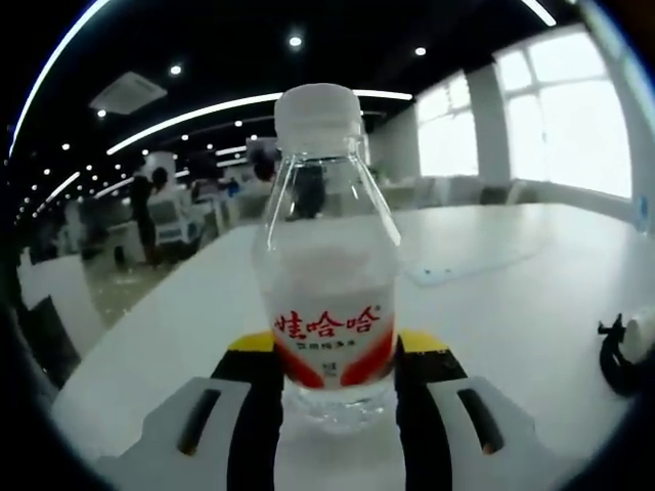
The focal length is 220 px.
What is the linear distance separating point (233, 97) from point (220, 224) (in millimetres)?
2354

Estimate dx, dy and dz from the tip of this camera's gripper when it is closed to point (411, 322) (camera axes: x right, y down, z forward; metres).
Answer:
(0.080, 0.034, 0.076)

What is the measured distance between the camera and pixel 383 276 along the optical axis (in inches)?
2.61

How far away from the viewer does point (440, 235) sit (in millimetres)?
487

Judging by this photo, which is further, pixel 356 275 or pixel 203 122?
pixel 203 122

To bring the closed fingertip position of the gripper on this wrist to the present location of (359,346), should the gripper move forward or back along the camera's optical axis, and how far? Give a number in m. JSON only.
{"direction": "back", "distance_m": 0.056}

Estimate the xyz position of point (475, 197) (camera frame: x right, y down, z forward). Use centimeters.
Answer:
(157.8, -47.5, 206.7)

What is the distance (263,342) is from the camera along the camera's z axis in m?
0.091

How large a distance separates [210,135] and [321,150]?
5.505 m

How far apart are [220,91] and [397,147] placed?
4.116 meters

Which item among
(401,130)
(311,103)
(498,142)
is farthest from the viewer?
(401,130)

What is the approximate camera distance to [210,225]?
294.2cm

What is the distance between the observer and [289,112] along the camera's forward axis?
0.061 m

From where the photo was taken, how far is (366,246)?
66 millimetres

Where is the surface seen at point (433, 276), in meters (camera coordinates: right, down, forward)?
(0.142, 0.053, 0.291)

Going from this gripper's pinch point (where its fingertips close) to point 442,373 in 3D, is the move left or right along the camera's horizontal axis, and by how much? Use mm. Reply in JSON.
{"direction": "right", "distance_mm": 42}

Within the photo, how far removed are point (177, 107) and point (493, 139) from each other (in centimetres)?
504.9

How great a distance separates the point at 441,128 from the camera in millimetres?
3154

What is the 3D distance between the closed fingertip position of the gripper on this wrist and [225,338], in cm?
14.1

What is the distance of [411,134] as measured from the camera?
13.568 ft

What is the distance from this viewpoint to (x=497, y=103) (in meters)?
1.793

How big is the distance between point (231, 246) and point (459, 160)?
3.549m

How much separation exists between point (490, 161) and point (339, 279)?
3.227 meters

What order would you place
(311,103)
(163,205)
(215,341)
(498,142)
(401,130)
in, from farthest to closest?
(401,130), (498,142), (163,205), (215,341), (311,103)

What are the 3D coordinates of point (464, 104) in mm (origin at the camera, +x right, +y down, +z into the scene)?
(1974, -2080, 2437)

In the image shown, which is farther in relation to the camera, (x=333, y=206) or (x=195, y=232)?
(x=195, y=232)

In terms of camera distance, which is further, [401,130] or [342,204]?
[401,130]
